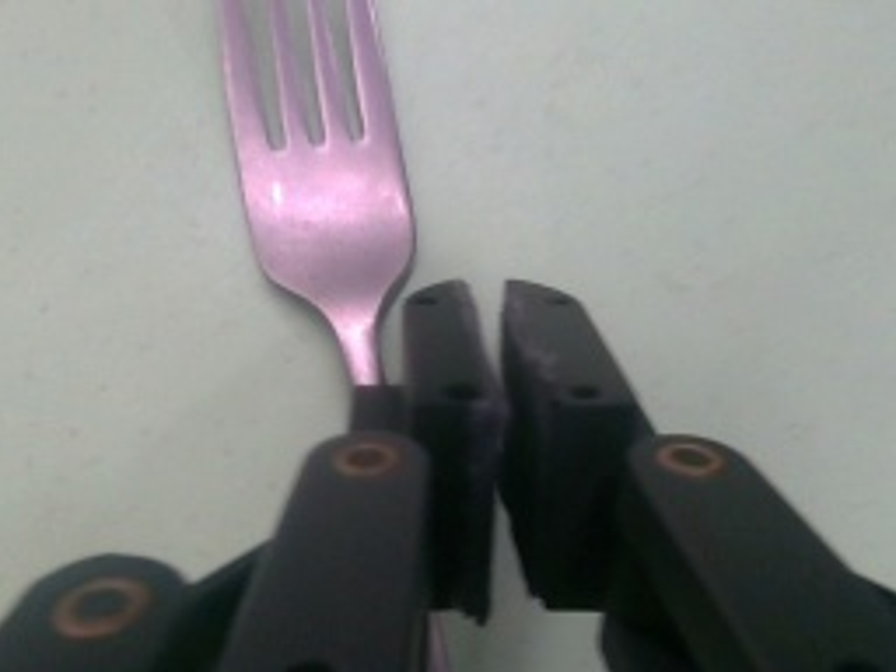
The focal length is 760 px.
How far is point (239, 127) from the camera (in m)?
0.114
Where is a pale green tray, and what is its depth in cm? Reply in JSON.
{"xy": [831, 211], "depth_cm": 13.0}
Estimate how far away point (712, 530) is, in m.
0.067
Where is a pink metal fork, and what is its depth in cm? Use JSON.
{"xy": [320, 194], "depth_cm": 11.5}
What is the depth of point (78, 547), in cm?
10.6
